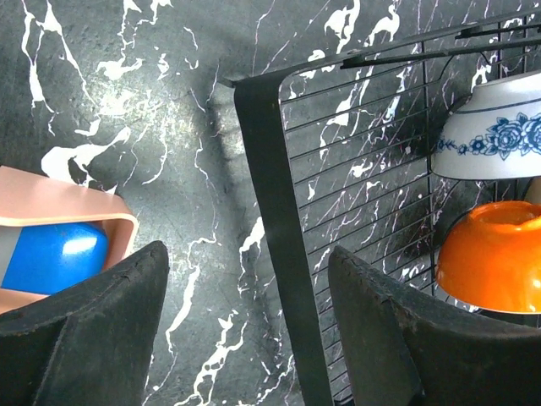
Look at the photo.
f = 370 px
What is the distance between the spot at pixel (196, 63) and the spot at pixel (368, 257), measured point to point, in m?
0.215
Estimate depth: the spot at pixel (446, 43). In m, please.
0.309
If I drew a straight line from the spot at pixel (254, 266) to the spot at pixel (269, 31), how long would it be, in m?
0.158
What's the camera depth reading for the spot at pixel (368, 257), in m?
0.325
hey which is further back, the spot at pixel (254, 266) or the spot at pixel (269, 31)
spot at pixel (254, 266)
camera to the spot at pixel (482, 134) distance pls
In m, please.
0.245
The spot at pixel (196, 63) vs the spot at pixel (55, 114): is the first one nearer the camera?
Nope
